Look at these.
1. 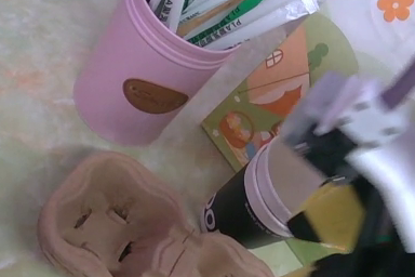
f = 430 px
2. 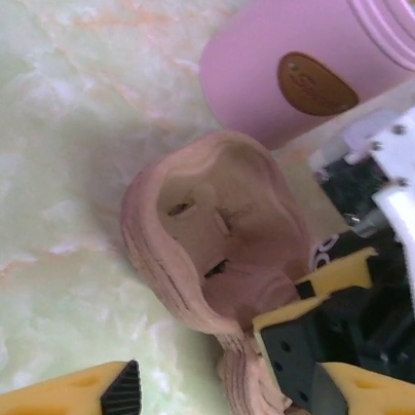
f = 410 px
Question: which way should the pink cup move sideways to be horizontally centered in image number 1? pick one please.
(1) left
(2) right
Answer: 2

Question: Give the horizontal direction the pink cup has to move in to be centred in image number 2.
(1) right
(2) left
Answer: 2

